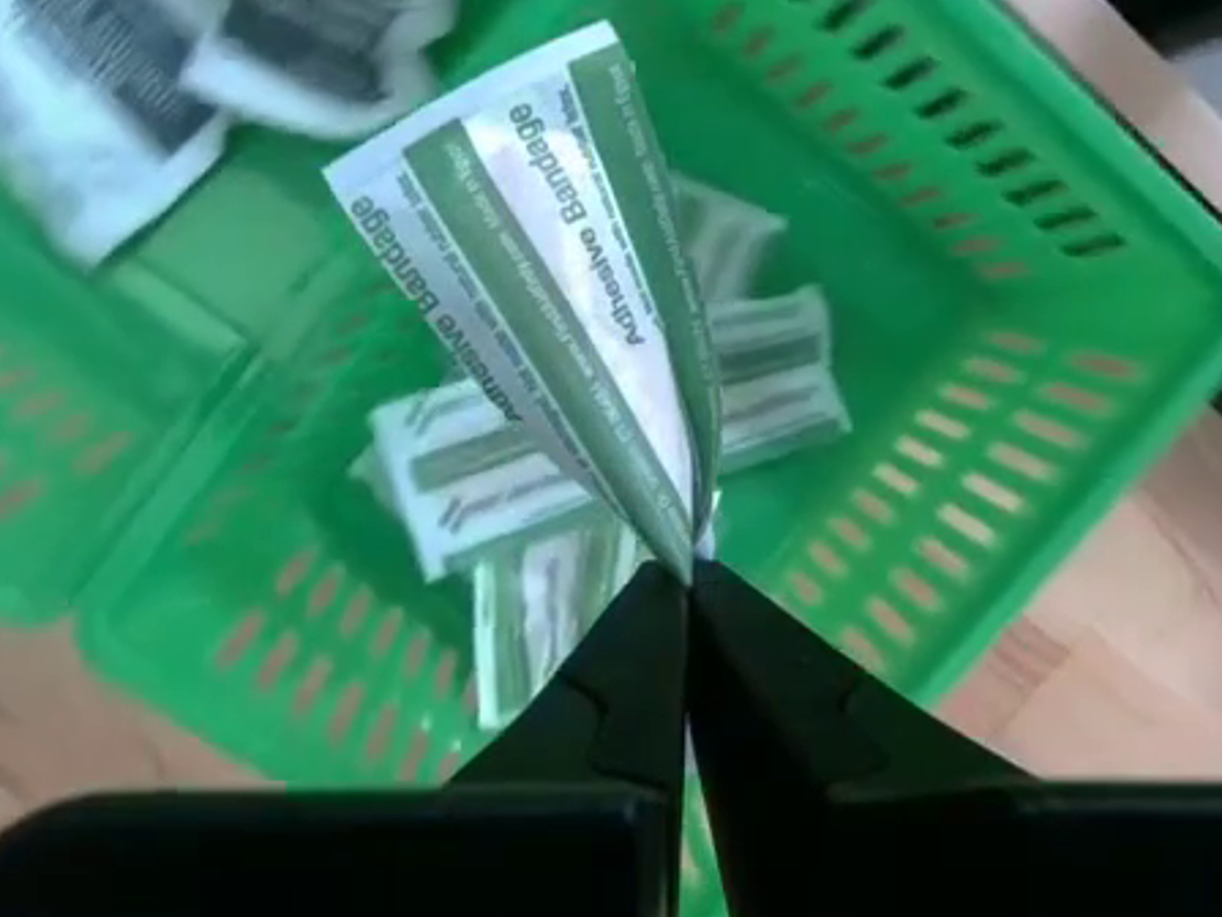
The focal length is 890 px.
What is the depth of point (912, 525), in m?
0.16
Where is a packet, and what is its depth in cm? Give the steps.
Position in the image: (511, 197)
Endpoints: (460, 91), (711, 498)
Span in the image = √((711 − 460)² + (498 − 91)²) = 478 px
Real span ≈ 5.4 cm
Distance = focal length × real span / span in the image = 890 × 5.4 / 478 = 10.1 cm
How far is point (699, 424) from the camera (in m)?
0.11
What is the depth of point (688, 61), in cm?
17.0
